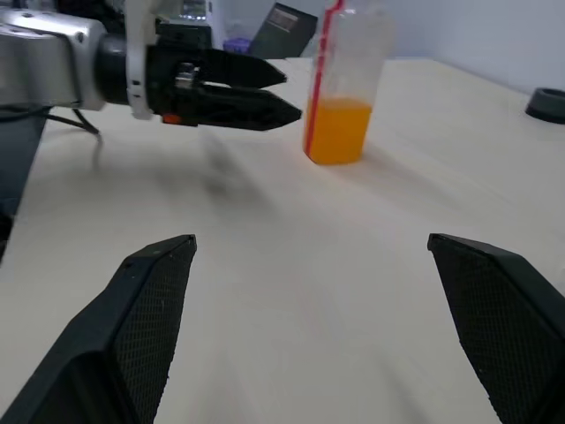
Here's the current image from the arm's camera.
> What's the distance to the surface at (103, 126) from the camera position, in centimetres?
36 centimetres
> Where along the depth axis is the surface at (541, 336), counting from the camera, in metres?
0.06 metres
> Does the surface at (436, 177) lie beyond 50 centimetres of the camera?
no
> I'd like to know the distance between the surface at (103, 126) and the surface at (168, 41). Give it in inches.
7 inches
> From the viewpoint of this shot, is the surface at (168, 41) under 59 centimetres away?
yes
